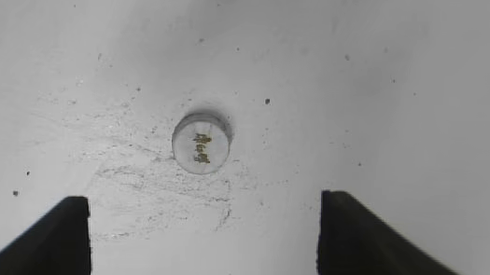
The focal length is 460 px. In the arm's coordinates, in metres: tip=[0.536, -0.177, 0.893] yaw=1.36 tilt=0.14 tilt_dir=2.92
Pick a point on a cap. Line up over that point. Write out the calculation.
Cap: at (202, 141)
Going straight down, the gripper lands at: (203, 126)
Offset right in the picture ≈ 0.000 m
Offset up in the picture ≈ -0.007 m
Picture right, in the arm's axes = (cos(yaw), sin(yaw)) = (cos(1.36), sin(1.36)) = (0.209, 0.978)
Picture up, in the arm's axes = (-sin(yaw), cos(yaw)) = (-0.978, 0.209)
Move = offset right · picture right + offset up · picture up = 0.000 · (0.209, 0.978) + (-0.007) · (-0.978, 0.209) = (0.007, -0.001) m
Goal = tip + move = (0.536, -0.177) + (0.007, -0.001) = (0.543, -0.178) m
Distance to move = √(0.007² + (-0.001)²) = 0.007 m
Lined up to begin with (within 0.02 m)? 0.007 < 0.02, so yes
